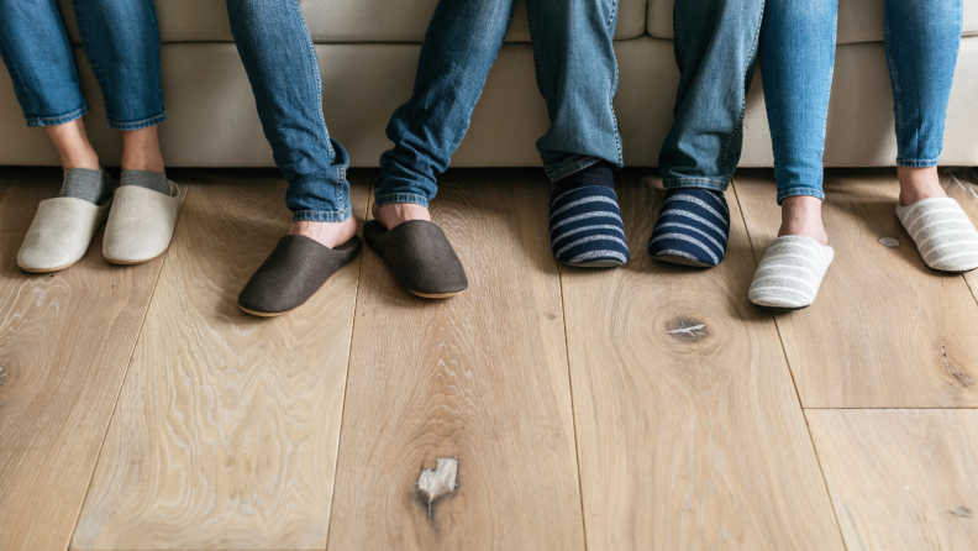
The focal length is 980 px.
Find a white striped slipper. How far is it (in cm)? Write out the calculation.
Pixel: (790, 273)
Edge pixels: (757, 304), (820, 243)
Size in pixels = sqrt((820 - 757)**2 + (304 - 243)**2) = 88 px
Physical size ~ 15.8 cm
Depth = focal length * physical size / size in pixels = 980 * 15.8 / 88 = 176.0 cm
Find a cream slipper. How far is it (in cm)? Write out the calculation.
Pixel: (61, 234)
Edge pixels: (20, 266), (110, 198)
Size in pixels = sqrt((110 - 20)**2 + (266 - 198)**2) = 113 px
Physical size ~ 21.7 cm
Depth = focal length * physical size / size in pixels = 980 * 21.7 / 113 = 188.2 cm
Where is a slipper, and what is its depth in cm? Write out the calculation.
Pixel: (294, 274)
Edge pixels: (241, 307), (356, 236)
Size in pixels = sqrt((356 - 241)**2 + (307 - 236)**2) = 135 px
Physical size ~ 24.5 cm
Depth = focal length * physical size / size in pixels = 980 * 24.5 / 135 = 177.9 cm
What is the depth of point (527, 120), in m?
2.040
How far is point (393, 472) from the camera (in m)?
1.531
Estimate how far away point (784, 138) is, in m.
1.846
